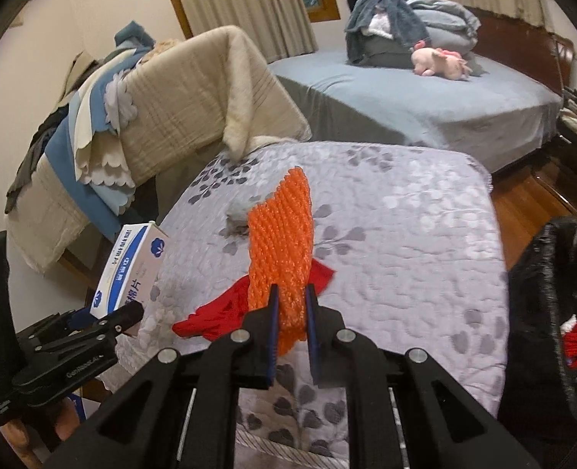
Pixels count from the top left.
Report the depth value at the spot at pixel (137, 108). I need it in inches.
15.6 in

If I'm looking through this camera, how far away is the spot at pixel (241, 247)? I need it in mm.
332 mm

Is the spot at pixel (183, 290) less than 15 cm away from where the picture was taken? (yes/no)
no

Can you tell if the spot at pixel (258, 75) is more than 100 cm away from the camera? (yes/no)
no

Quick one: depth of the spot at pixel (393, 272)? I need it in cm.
24.7 cm

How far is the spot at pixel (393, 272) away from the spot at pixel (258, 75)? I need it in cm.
50.7 cm

